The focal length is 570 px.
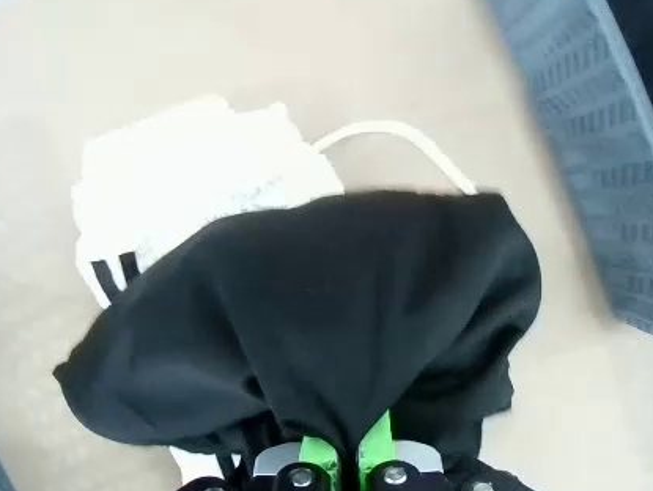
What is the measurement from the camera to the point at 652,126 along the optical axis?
239mm

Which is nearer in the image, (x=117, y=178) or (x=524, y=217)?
(x=117, y=178)

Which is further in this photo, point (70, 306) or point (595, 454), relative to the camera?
point (595, 454)

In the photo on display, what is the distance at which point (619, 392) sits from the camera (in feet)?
1.23

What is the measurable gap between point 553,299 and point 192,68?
0.934 ft

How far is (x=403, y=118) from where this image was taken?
0.35m

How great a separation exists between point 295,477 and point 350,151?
0.27 metres

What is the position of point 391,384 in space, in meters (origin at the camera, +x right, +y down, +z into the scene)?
(0.014, 0.031, 0.124)

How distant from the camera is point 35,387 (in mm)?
349

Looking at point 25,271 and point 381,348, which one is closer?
point 381,348

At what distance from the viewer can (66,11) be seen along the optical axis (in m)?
0.34

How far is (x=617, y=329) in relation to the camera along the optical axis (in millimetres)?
372

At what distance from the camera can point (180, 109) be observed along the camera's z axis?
1.042 ft

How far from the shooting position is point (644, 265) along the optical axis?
0.30m

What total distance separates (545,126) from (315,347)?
0.29m

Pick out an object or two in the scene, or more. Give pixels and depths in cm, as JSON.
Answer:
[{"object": "white drawstring", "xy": [408, 131], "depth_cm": 35.5}]

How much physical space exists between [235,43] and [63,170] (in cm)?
14.0

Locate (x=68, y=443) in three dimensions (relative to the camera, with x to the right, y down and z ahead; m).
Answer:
(-0.180, 0.138, 0.352)
